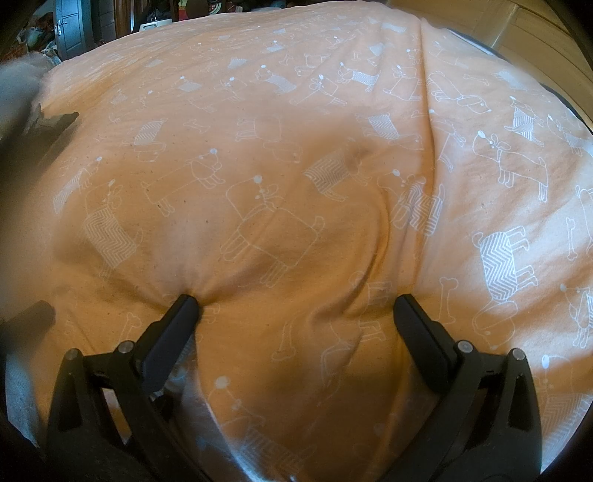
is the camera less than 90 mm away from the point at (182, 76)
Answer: Nope
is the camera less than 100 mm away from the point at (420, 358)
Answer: Yep
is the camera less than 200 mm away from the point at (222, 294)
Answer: Yep
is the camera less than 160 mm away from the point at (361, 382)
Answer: Yep
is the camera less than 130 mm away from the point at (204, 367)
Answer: Yep
